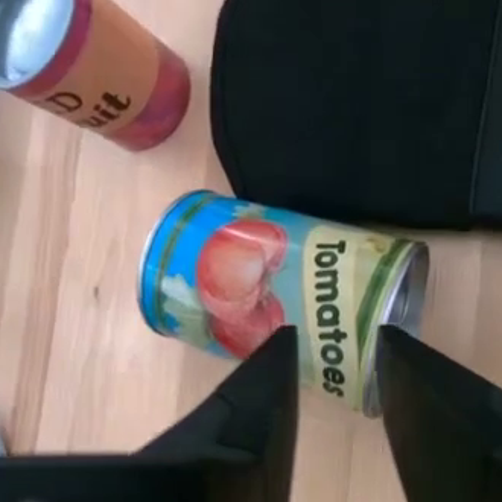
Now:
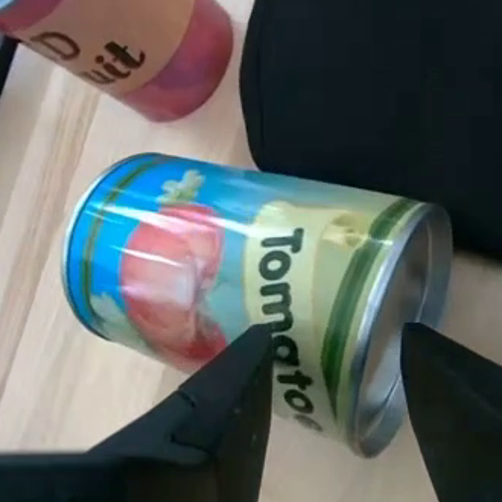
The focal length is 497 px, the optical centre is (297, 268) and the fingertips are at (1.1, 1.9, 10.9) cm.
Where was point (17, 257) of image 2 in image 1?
[31, 292]
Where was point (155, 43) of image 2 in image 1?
[136, 89]
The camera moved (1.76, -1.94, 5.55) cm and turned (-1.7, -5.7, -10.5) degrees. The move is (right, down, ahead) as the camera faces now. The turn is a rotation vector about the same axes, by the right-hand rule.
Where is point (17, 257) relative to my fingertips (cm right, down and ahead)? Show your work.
In image 1: (31, 292)
Lens distortion: small
Without the rotation = (31, 292) rotated by (1.7, 5.7, 10.5) degrees = (93, 234)
Disparity in x = 93 − 17 = 76 px
Pixels from centre = 93 − 297 = -204 px
Depth = (focal length × move right − pixels from centre × move ahead) ÷ disparity = (497 × 1.76 − (-204) × 5.55) ÷ 76 = (874.72 − (-1132.2)) ÷ 76 = 2006.92 ÷ 76 = 26.4 cm
Right of the camera ≈ -15.1 cm
Down from the camera ≈ -0.6 cm
Offset = (right, down, depth) − fingertips = (-15.1, -0.6, 26.4) − (1.1, 1.9, 10.9) = (-16.2, -2.5, 15.5) cm
Would closing now pinch that exact spot? no
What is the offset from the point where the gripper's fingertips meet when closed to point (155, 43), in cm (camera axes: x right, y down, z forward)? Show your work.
In image 1: (136, 89)
Lens distortion: small
Without the rotation = (136, 89) rotated by (1.7, 5.7, 10.5) degrees = (223, 55)
Disparity in x = 223 − 155 = 68 px
Pixels from centre = 223 − 297 = -74 px
Depth = (focal length × move right − pixels from centre × move ahead) ÷ disparity = (497 × 1.76 − (-74) × 5.55) ÷ 68 = (874.72 − (-410.7)) ÷ 68 = 1285.42 ÷ 68 = 18.9 cm
Right of the camera = (x − centre x) × depth ÷ focal length = (155 − 297) × 18.9 ÷ 497 = -5.4 cm
Down from the camera = (y − centre y) × depth ÷ focal length = (43 − 268) × 18.9 ÷ 497 = -8.6 cm
Offset = (right, down, depth) − fingertips = (-5.4, -8.6, 18.9) − (1.1, 1.9, 10.9) = (-6.5, -10.5, 8.0) cm
Would closing now pinch that exact spot? no
